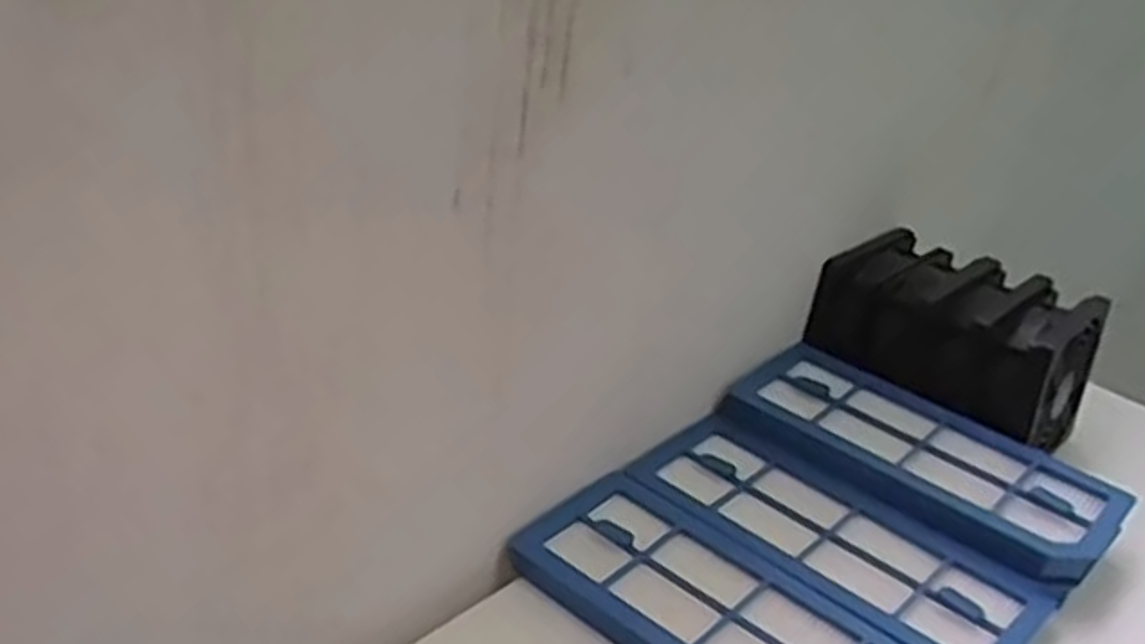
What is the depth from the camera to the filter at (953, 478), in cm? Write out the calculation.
Edge pixels: (750, 370), (1109, 549)
True size across the line of sight ≈ 23.0 cm
Apparent size = sqrt((1109 - 750)^2 + (549 - 370)^2) = 401 px
Focal length ≈ 1030 px
Depth = focal length * true size / apparent size = 1030 * 23.0 / 401 = 59.1 cm
